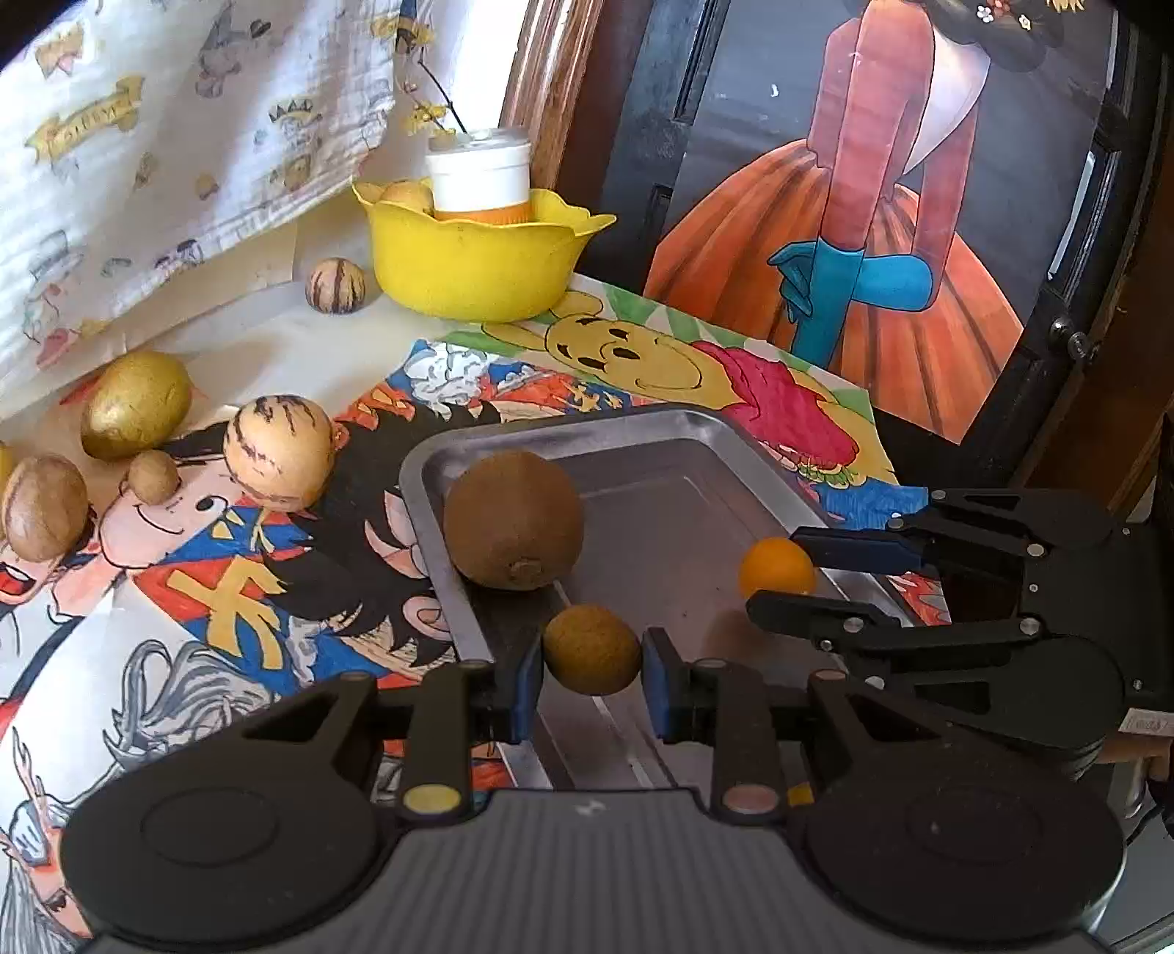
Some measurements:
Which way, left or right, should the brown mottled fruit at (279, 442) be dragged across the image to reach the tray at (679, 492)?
Right.

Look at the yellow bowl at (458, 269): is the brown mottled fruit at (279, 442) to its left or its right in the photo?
Left.

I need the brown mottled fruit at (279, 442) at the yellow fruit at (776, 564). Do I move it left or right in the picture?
Right.

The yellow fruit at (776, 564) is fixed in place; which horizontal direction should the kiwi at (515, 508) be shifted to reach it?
Right.

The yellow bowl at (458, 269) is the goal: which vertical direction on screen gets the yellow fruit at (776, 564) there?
Up.

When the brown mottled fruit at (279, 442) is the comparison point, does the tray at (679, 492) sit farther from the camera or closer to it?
Farther.

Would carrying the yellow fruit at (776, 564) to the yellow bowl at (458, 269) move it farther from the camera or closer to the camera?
Farther.

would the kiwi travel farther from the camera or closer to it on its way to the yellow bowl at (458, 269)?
Farther.

